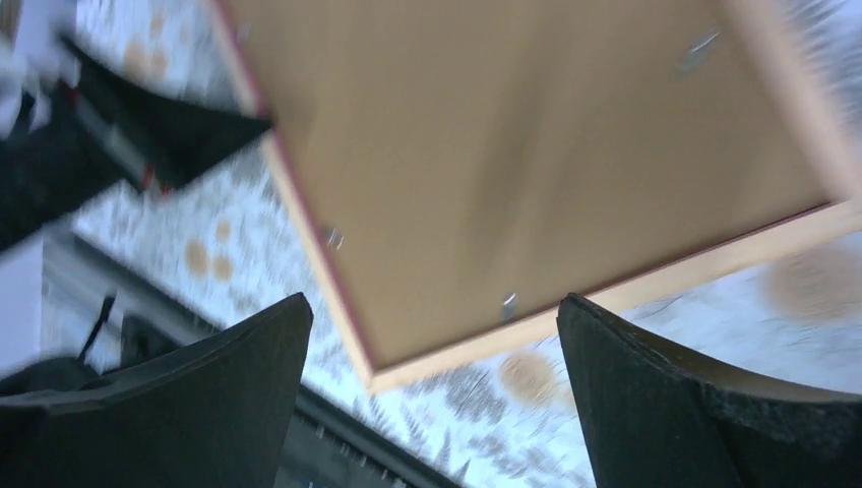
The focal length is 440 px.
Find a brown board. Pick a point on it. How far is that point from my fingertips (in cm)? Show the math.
Where the fingertips would meet: pixel (432, 303), depth ≈ 14.9 cm
Brown board: pixel (531, 158), depth ≈ 28.2 cm
Forward = object depth − fingertip depth = 28.2 − 14.9 = 13.3 cm
Right of the fingertips ≈ 6.2 cm
Down from the fingertips ≈ -7.7 cm
Total distance = √(forward² + right² + down²) = √(13.3² + 6.2² + (-7.7)²) = 16.6 cm
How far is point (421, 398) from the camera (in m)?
0.352
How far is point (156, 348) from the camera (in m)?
0.507
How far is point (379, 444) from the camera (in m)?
0.378
